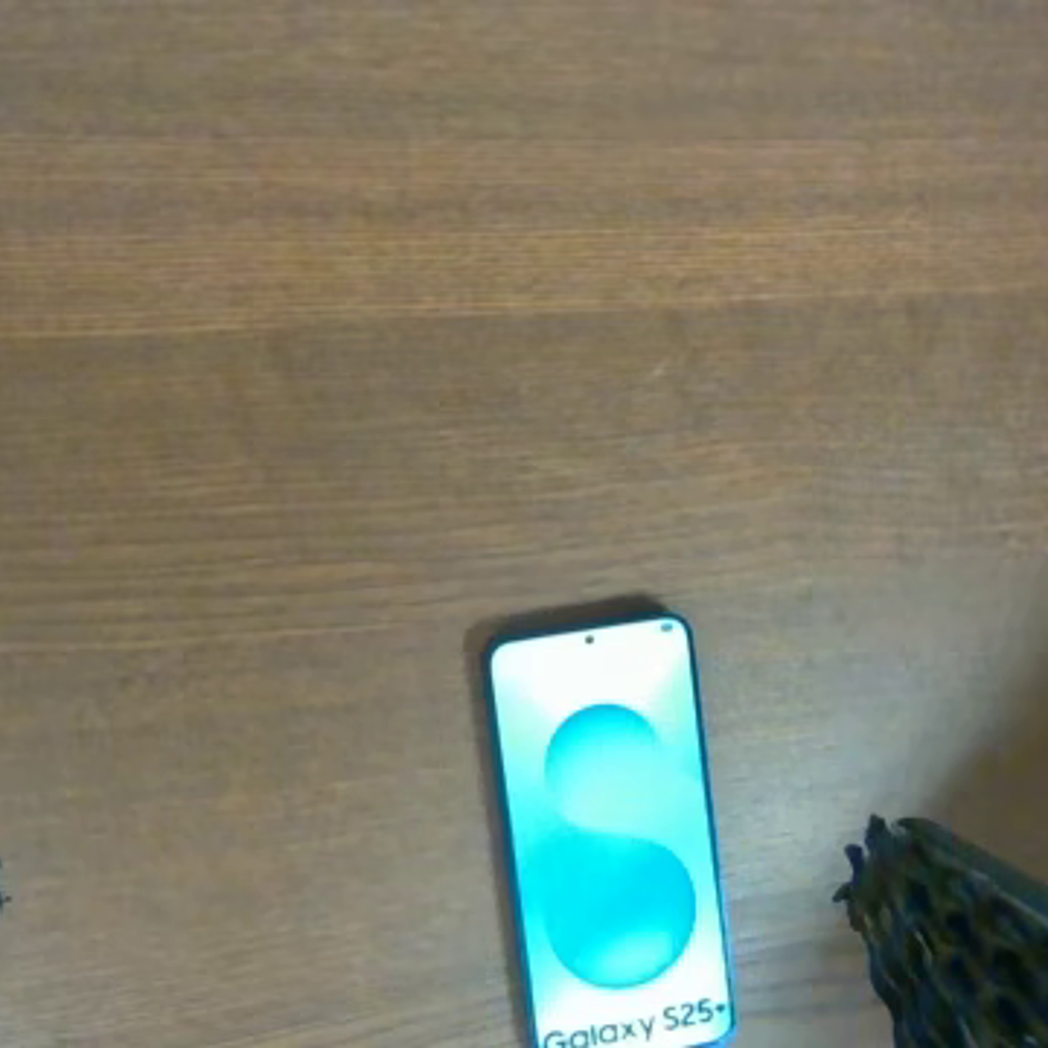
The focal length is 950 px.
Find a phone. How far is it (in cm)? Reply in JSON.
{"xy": [598, 729], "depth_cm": 32.9}
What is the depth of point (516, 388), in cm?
33.4
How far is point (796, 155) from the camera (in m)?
0.35
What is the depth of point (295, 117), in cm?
32.0
